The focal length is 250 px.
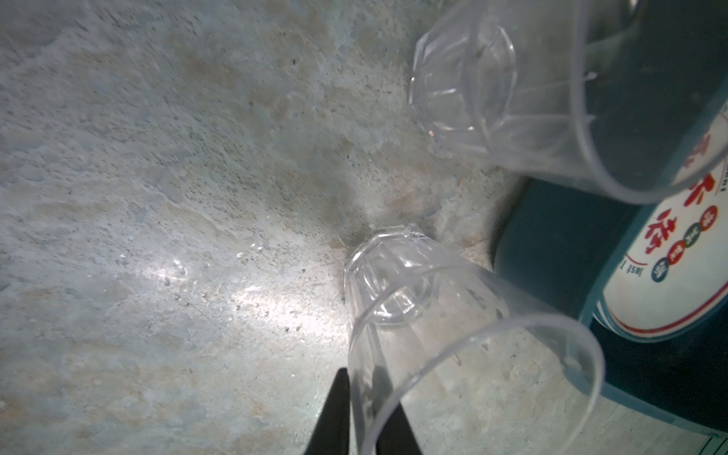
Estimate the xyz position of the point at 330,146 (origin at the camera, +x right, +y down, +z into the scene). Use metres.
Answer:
(-0.014, -0.041, 0.129)

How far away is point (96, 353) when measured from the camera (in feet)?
0.415

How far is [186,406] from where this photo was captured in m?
0.149

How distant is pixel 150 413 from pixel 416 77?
0.225m

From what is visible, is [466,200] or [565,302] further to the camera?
[466,200]

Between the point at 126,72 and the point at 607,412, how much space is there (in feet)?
1.720

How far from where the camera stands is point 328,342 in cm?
16.4

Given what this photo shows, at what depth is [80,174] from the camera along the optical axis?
0.343 feet

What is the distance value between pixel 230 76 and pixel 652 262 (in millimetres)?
294

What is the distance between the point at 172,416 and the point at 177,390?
0.017 m

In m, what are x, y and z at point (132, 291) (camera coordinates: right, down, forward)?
(-0.109, 0.026, 0.123)

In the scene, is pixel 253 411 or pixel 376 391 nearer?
pixel 376 391

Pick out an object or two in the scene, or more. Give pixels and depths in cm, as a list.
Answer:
- plastic bin (551, 236): 12.9 cm

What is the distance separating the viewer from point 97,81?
0.321 feet

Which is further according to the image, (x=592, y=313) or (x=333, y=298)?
(x=333, y=298)

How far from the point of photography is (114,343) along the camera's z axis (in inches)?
5.02

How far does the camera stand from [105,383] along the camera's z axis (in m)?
0.132

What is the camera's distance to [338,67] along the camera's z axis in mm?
120
